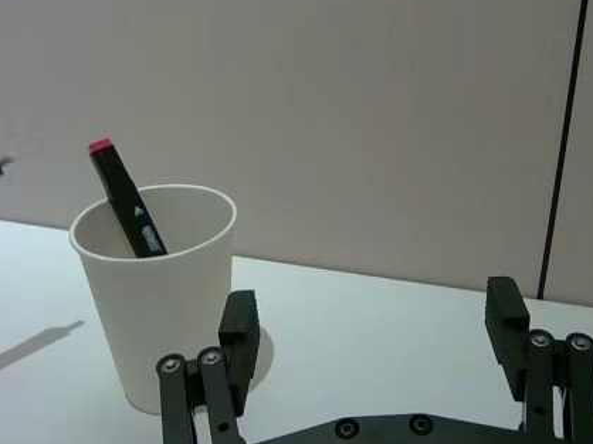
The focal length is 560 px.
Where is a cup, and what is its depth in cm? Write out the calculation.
Position in the image: (161, 304)
Edges: (100, 317), (230, 271)
Apparent span = √((230 - 100)² + (317 - 271)²) = 138 px
True span ≈ 7.2 cm
Distance from the camera = focal length × true span / apparent span = 560 × 7.2 / 138 = 29.2 cm
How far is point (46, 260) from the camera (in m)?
0.470
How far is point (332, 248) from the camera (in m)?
0.465
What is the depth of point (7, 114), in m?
0.495
